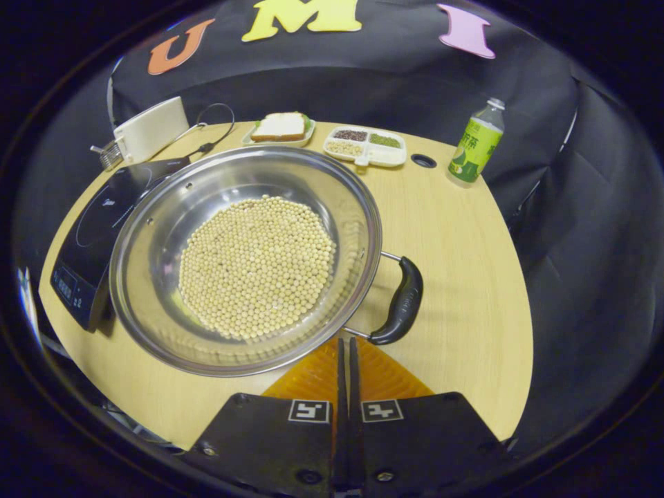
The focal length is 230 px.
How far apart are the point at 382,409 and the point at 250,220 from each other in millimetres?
244

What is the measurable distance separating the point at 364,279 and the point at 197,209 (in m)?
0.231

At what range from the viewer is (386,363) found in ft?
0.338

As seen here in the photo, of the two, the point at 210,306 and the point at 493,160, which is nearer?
the point at 210,306

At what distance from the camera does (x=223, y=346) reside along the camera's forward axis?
15.7 centimetres

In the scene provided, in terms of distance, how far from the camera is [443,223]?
0.962ft

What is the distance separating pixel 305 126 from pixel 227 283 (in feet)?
1.348

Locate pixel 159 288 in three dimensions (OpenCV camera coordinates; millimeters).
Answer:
(-190, 47, 186)

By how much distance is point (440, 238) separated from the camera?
0.902 feet

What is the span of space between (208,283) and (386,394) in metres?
0.203

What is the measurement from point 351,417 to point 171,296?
0.222 metres

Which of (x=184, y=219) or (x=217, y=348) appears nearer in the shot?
(x=217, y=348)

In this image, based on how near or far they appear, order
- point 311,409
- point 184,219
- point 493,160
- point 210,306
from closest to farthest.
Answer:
point 311,409 < point 210,306 < point 184,219 < point 493,160

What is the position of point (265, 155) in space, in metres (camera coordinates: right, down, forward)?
(-0.082, -0.128, 0.240)

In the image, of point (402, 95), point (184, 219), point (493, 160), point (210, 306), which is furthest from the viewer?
point (493, 160)

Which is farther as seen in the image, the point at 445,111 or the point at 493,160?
the point at 493,160

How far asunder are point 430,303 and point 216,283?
22.9cm

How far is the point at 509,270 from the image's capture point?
24.3 centimetres

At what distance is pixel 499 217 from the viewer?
0.310 metres

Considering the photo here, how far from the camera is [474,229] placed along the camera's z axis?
288 mm

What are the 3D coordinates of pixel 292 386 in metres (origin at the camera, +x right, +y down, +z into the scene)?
(-0.020, 0.072, 0.084)

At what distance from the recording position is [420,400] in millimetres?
61

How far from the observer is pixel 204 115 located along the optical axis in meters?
0.488
